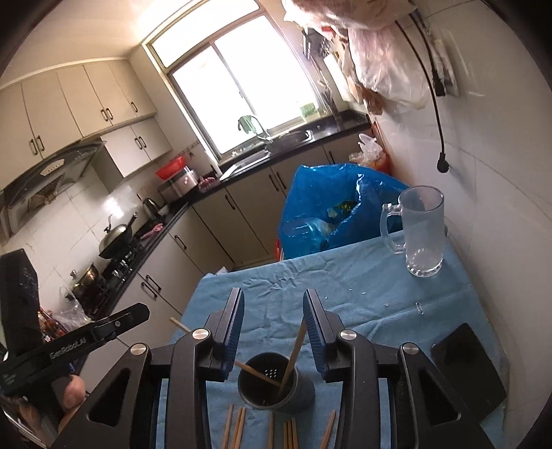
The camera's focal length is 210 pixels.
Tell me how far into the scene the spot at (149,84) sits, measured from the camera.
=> 1.434 m.
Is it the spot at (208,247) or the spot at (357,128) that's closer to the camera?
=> The spot at (357,128).
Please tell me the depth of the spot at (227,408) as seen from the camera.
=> 0.289 m.
